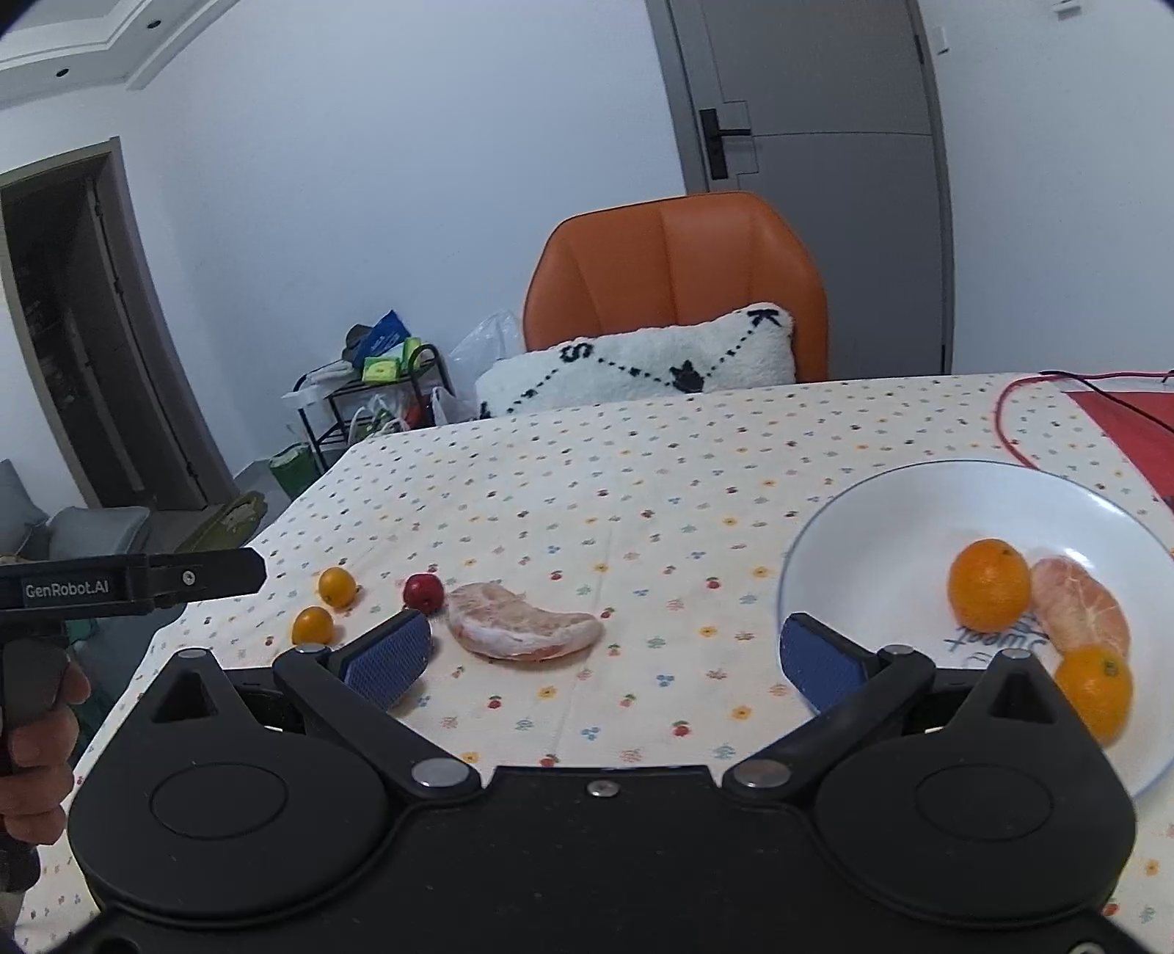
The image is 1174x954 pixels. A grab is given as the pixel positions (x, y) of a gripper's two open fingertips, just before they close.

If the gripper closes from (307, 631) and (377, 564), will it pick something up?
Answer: No

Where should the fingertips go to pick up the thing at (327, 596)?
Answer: [[318, 604], [368, 588]]

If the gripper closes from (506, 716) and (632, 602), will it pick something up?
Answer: No

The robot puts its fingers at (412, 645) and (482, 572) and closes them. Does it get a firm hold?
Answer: No

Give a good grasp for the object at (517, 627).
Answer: [[471, 676], [547, 594]]

